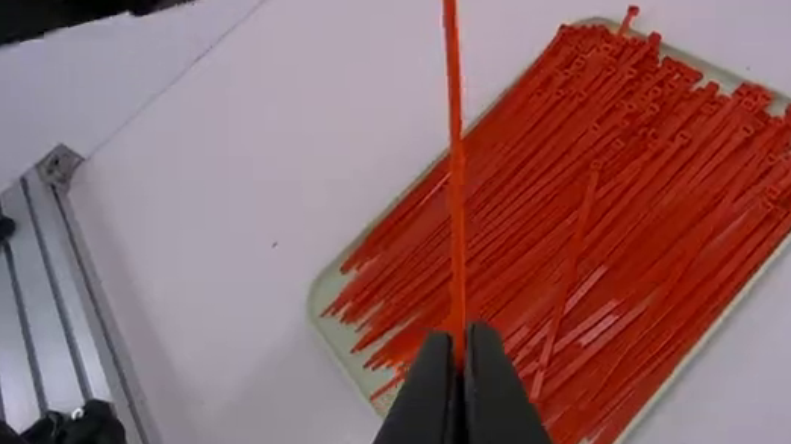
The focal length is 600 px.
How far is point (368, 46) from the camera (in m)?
0.671
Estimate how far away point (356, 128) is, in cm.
60.5
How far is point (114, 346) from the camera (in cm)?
54.5
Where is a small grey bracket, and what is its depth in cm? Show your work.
Location: (56, 170)
Edges: (49, 185), (67, 149)
Span in the image = √((67 - 49)² + (185 - 149)²) = 40 px
Physical span ≈ 4.9 cm
Distance = focal length · physical span / span in the image = 600 · 4.9 / 40 = 73.5 cm
